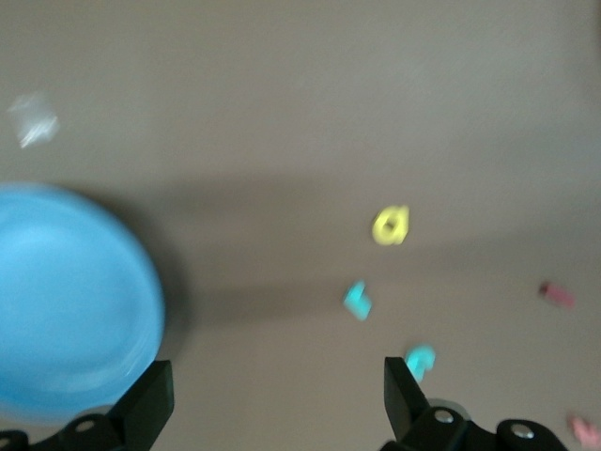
- Locate a blue plate and estimate the distance from the camera (m).
- (x=66, y=301), 0.307 metres
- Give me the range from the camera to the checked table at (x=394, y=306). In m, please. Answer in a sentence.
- I can't find the checked table in this picture.
